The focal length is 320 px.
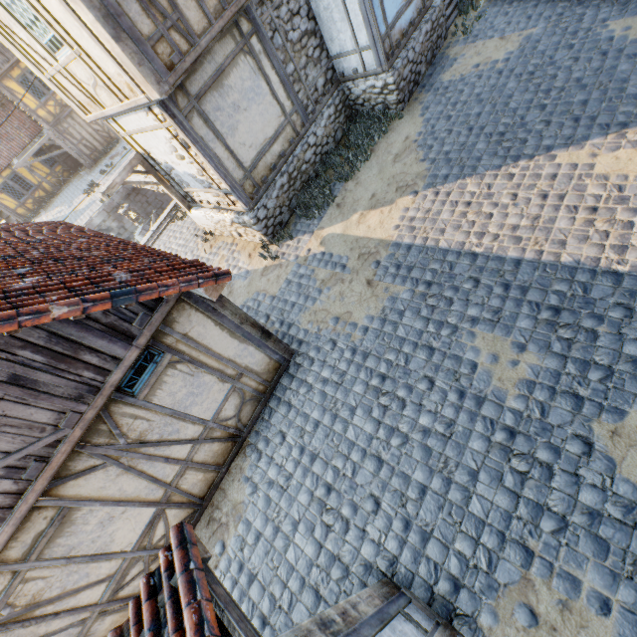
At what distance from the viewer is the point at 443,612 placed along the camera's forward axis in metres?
3.82

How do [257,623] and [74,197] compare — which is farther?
[74,197]

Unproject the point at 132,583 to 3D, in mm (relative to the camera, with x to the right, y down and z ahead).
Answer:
(-3007, 4297, 5160)

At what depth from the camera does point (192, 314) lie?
4.69m

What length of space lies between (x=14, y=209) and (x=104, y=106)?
80.8 ft

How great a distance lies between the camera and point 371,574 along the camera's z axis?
4.32m

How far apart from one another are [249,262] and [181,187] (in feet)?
9.75

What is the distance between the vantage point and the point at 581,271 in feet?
16.1

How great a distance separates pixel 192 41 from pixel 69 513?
766cm

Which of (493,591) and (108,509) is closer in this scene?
(493,591)

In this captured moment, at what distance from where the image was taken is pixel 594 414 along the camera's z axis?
13.3 ft

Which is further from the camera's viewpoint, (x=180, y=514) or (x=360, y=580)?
(x=180, y=514)

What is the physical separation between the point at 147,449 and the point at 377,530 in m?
3.55

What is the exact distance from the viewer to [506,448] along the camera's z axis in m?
4.30

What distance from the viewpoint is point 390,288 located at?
20.9 ft

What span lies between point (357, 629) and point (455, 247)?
577 cm

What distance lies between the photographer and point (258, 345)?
5820mm

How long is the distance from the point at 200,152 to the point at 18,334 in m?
5.36

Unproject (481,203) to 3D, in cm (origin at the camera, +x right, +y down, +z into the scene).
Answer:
(324, -229, 635)

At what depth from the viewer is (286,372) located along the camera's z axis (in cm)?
656

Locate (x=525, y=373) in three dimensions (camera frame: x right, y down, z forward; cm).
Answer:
(299, 80, 461)

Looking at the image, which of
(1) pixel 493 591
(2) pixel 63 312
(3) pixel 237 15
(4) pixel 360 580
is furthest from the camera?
(3) pixel 237 15

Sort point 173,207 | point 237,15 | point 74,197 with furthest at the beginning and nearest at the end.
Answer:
point 74,197, point 173,207, point 237,15
